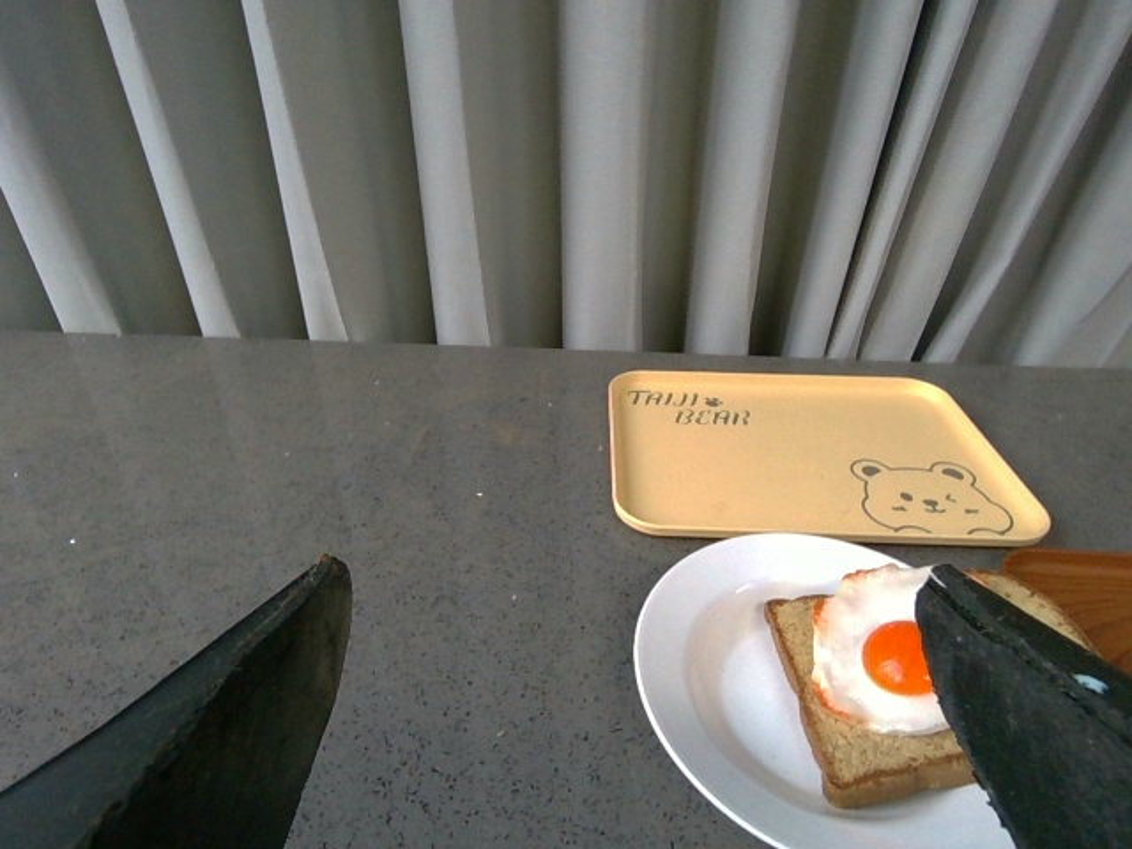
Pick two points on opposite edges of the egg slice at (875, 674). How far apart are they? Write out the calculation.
Actual size: about 7.5 cm
Edge pixels: (863, 571), (883, 731)
Apparent size = sqrt((883 - 863)^2 + (731 - 571)^2) = 161 px
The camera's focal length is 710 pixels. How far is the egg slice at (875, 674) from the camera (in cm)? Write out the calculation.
Distance from the camera = focal length * actual size / apparent size = 710 * 7.5 / 161 = 33.1 cm
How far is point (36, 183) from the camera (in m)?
0.649
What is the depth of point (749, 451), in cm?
56.9
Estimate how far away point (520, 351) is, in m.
0.741
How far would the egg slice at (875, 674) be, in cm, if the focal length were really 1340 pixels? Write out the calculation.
Distance from the camera = focal length * actual size / apparent size = 1340 * 7.5 / 161 = 62.4 cm
